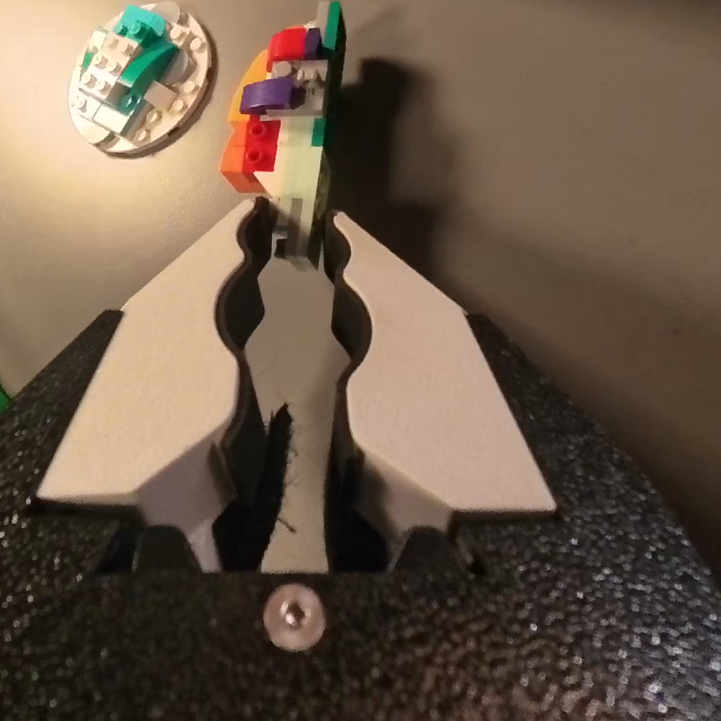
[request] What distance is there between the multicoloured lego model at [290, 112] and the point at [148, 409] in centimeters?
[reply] 9.5
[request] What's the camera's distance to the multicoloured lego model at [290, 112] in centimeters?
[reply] 13.0
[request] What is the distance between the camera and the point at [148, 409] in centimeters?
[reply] 7.5
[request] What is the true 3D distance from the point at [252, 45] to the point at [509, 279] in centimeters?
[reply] 12.4
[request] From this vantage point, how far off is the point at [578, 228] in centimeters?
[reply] 14.1
